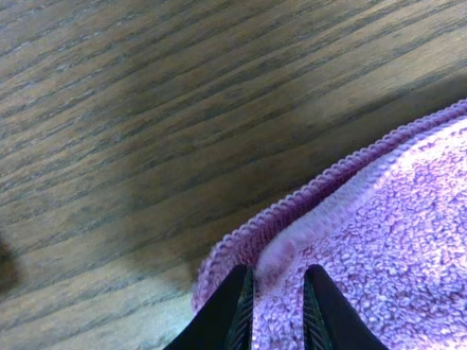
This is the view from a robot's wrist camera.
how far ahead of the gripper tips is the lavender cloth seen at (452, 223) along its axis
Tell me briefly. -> 1.9 centimeters in the pointing direction.
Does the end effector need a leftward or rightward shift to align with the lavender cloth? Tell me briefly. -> Confirmed: right.
